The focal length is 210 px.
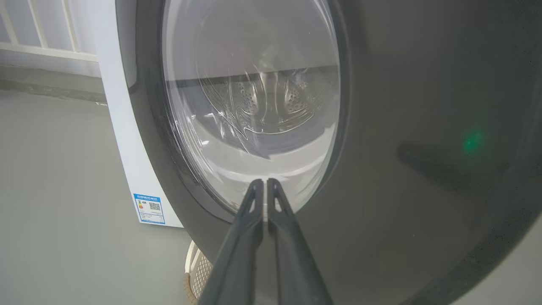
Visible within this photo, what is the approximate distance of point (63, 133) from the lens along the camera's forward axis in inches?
32.64

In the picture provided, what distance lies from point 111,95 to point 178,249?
38.4cm

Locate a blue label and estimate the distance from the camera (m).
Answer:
(149, 208), 0.508 m

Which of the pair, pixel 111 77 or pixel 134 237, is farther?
pixel 134 237

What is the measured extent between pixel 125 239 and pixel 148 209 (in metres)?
0.103

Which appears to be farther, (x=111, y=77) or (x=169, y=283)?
(x=169, y=283)

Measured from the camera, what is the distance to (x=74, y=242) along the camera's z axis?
47.8 cm

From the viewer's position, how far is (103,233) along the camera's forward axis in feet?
1.683

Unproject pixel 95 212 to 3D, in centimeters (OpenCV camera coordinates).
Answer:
(-48.5, 17.9, 55.8)

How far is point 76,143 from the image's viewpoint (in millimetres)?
791

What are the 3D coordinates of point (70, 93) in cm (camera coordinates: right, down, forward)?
(-102.0, -27.4, 101.4)

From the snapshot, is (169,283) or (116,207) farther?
(116,207)

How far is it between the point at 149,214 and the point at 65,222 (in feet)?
0.740

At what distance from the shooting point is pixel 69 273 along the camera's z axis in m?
0.423

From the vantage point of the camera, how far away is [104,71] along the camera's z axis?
0.339 meters

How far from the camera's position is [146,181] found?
1.516ft

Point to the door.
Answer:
[402,127]

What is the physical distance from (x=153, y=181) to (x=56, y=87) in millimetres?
1058

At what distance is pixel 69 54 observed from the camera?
975 mm
